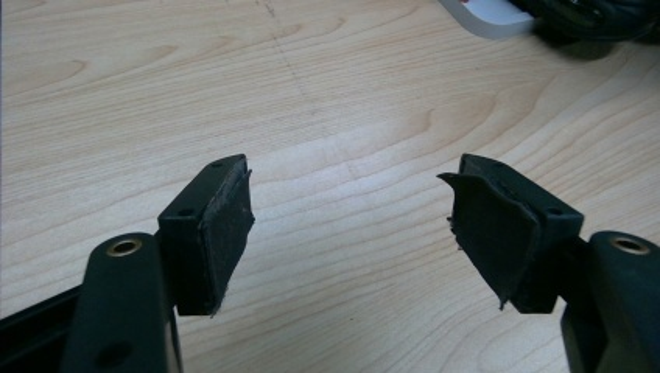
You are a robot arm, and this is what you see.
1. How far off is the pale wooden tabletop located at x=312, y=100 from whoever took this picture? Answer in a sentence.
I'd say 201 mm.
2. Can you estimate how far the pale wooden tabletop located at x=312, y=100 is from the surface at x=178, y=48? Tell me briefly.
Close to 90 mm.
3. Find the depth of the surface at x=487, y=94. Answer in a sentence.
It's 223 mm away.
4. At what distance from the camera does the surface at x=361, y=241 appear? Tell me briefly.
Somewhere near 161 mm.
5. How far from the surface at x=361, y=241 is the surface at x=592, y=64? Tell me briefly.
Looks like 238 mm.
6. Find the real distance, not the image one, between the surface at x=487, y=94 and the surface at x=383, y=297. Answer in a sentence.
I'd say 156 mm.
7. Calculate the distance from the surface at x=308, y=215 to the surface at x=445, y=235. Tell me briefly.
Around 69 mm.
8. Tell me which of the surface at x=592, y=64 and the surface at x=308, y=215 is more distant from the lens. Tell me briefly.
The surface at x=592, y=64, I'd say.
